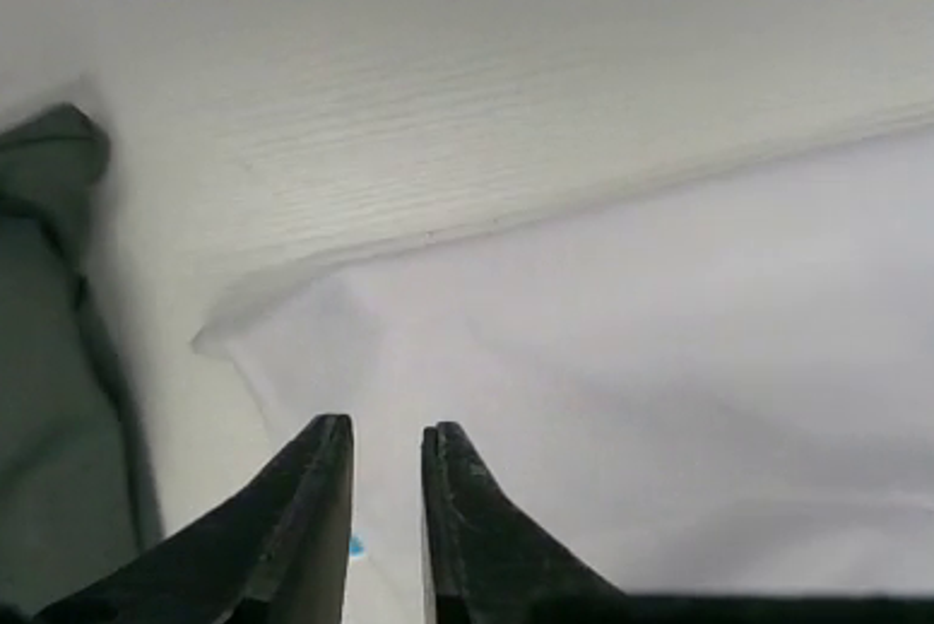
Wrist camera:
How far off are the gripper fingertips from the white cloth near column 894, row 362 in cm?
~22.5 cm
